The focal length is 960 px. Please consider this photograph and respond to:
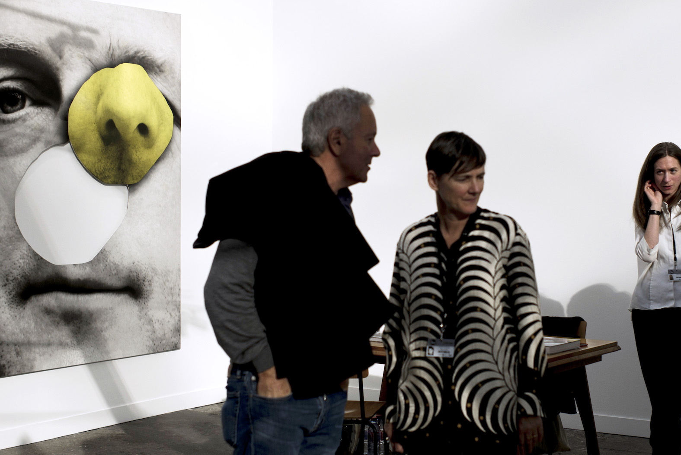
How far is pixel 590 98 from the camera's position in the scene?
6.54 metres

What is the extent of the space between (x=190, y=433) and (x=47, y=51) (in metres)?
2.68

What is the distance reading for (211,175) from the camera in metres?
7.67

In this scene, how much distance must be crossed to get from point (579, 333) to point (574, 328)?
39 millimetres

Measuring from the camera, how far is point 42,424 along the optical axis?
632 cm

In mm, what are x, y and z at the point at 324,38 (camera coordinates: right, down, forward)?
(-123, -1542, 7820)

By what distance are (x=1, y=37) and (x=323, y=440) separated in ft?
14.1

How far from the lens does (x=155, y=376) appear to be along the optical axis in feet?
23.3

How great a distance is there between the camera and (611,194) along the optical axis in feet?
21.2

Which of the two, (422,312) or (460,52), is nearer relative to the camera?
(422,312)

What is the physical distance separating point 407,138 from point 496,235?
4.62 meters

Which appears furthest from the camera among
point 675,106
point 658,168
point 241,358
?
point 675,106

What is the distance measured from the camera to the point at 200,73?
7426mm

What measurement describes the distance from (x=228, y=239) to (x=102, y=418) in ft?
14.6

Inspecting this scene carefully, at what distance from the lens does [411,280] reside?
2.98m

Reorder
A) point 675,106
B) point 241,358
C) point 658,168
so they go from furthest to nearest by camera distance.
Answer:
point 675,106, point 658,168, point 241,358

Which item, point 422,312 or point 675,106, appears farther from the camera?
point 675,106

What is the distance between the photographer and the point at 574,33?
6608 millimetres

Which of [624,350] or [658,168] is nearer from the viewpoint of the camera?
[658,168]

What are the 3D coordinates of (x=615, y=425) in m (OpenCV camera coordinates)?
(1.88, 1.35, 6.47)

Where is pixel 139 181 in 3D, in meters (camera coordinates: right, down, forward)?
(-1.42, -0.33, 6.91)

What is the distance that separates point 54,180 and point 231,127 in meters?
1.76

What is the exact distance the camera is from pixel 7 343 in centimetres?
611
